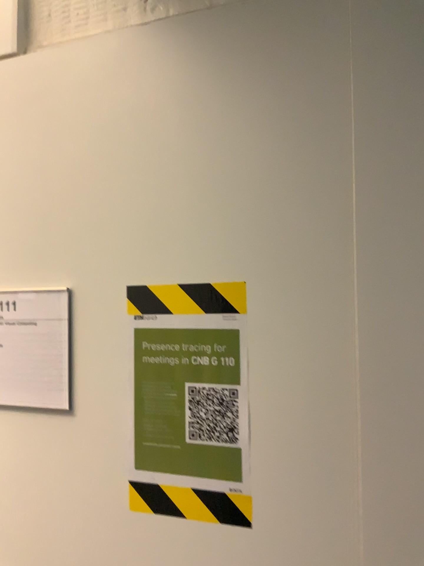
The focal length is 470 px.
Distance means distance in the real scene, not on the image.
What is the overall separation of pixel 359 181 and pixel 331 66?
18 centimetres

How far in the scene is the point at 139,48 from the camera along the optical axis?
2.63 ft

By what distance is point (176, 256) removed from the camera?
769 millimetres

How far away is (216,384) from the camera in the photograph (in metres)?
0.74

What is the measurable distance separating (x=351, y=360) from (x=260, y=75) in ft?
1.47

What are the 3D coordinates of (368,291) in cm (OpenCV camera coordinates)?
(22, 2, 66)

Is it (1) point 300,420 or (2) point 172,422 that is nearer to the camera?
(1) point 300,420

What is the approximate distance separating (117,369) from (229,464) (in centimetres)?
24

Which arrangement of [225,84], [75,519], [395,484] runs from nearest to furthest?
[395,484], [225,84], [75,519]

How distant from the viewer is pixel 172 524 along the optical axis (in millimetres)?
755

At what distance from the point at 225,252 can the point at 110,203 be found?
226 millimetres

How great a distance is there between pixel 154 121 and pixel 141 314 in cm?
32

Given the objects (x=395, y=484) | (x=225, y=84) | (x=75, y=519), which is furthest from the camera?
(x=75, y=519)

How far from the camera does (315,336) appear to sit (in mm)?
687

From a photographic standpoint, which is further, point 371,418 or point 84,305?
point 84,305

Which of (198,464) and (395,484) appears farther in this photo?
(198,464)

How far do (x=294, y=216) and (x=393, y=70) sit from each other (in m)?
0.24

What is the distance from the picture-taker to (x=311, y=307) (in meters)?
0.69

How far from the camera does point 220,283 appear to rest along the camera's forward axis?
2.42 feet

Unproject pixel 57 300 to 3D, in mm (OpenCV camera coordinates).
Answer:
(-274, 43, 844)

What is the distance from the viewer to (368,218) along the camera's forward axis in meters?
0.66

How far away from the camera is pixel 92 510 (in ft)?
2.66

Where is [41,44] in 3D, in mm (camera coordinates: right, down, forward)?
(-326, -448, 911)
